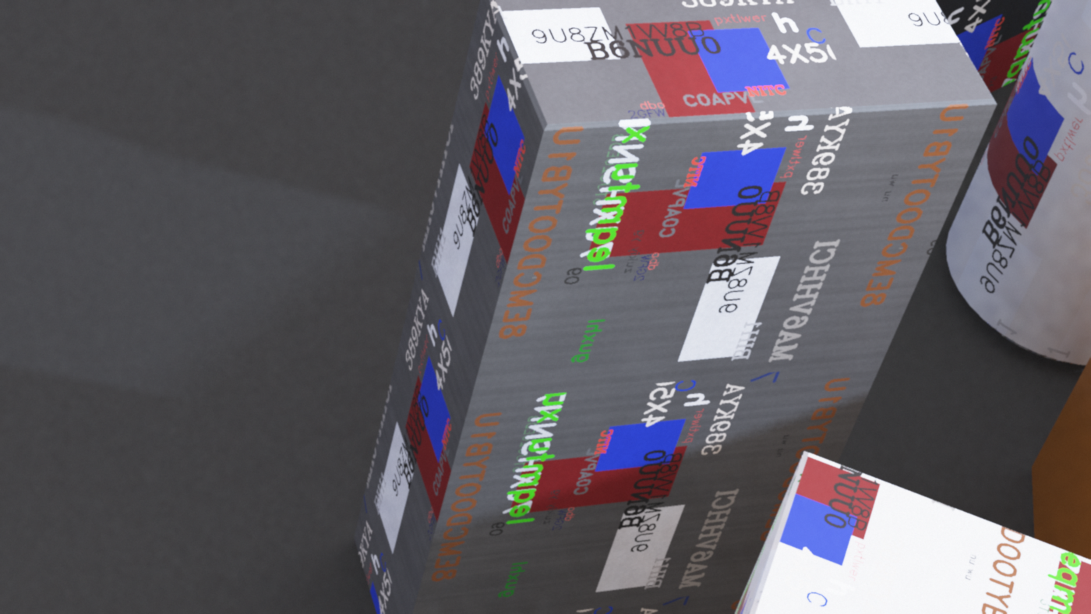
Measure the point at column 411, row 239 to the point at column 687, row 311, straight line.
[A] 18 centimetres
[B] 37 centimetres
[A] 18 centimetres
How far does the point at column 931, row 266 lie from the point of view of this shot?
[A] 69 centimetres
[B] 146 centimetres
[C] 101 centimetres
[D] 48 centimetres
[A] 69 centimetres
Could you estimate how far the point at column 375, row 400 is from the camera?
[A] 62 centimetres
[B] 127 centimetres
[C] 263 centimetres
[A] 62 centimetres
